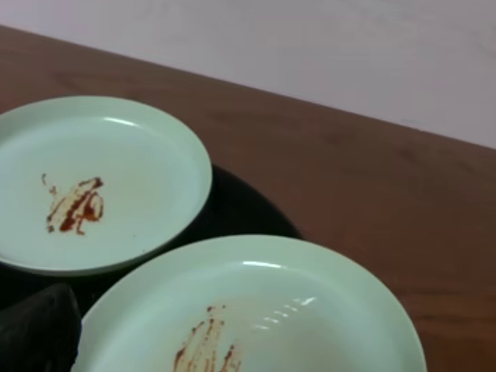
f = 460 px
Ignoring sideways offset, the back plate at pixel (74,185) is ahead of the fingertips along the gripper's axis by 24.2 cm.
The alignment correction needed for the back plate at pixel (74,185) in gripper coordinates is 17.6 cm left and 9.3 cm down.
